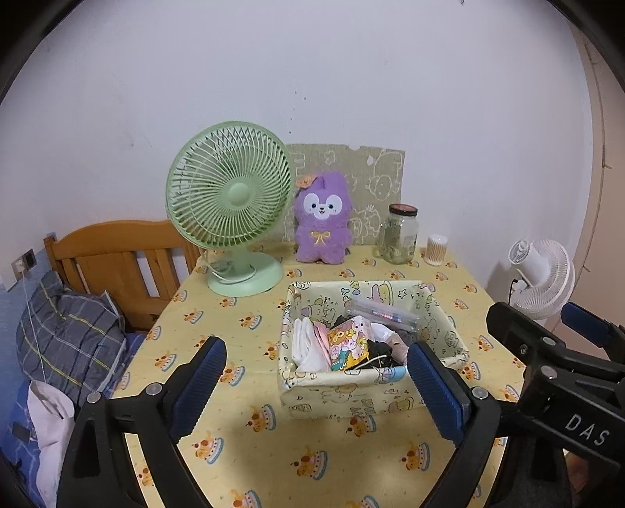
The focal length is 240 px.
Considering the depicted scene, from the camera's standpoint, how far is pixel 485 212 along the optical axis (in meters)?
0.628

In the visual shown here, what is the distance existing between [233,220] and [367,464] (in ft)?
1.226

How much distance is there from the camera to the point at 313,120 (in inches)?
20.16

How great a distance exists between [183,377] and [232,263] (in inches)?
18.01

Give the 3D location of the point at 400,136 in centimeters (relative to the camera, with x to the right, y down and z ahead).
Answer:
(22.3, -35.7, 53.0)

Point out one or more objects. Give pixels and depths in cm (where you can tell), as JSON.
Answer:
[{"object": "fabric basket", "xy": [352, 395], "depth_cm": 21.3}, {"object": "stiff clear pen case", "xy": [385, 313]}]

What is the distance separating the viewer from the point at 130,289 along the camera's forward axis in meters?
0.704

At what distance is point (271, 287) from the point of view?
1.610 feet

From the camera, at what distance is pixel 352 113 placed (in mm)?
503

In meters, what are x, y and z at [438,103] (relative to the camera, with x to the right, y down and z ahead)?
(0.339, -0.465, 0.474)

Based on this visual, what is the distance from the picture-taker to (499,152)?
0.526 meters

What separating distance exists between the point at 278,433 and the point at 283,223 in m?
0.528

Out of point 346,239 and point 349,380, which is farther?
point 346,239

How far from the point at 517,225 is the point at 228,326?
0.976m

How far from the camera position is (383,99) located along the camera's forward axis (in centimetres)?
48.1

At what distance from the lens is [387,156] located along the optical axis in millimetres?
559

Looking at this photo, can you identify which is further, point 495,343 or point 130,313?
point 130,313

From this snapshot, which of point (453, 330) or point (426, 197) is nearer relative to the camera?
point (453, 330)
